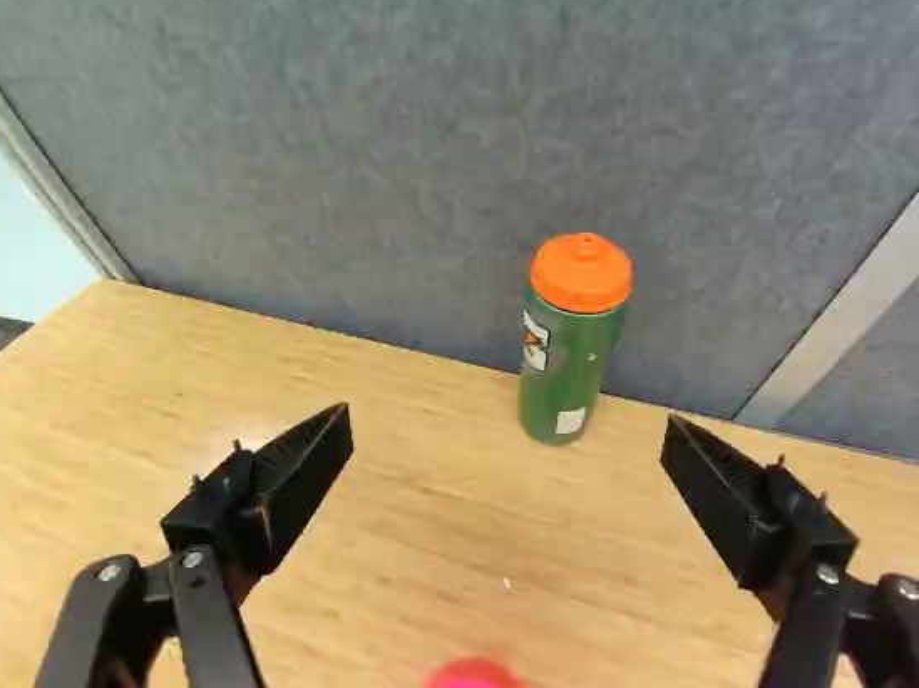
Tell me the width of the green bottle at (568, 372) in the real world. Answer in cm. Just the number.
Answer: 6.7
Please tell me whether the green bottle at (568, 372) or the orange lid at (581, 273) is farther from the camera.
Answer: green bottle
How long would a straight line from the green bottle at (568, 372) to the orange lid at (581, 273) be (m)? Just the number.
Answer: 0.085
